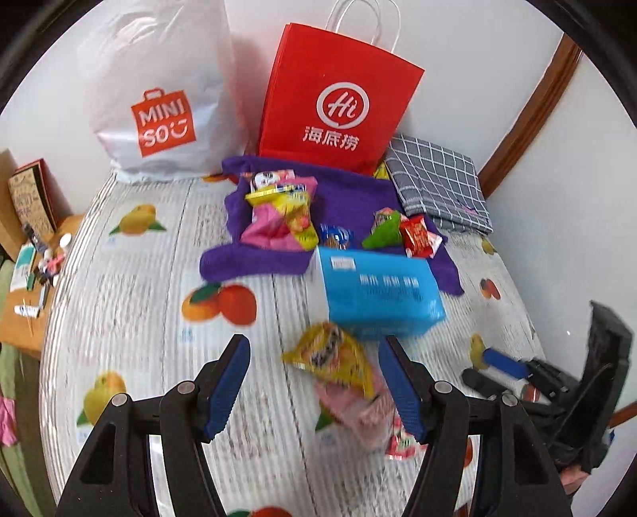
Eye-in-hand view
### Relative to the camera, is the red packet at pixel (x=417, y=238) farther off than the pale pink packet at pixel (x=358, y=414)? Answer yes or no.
Yes.

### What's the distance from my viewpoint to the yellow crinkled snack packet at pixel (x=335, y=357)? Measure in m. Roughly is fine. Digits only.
0.20

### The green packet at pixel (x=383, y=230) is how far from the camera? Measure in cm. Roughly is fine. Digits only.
34

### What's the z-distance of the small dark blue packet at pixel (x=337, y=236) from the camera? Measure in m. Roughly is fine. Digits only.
0.33

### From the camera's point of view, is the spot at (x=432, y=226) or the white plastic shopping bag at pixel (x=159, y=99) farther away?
spot at (x=432, y=226)

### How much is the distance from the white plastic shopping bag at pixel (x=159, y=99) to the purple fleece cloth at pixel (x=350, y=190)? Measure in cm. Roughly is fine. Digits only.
36

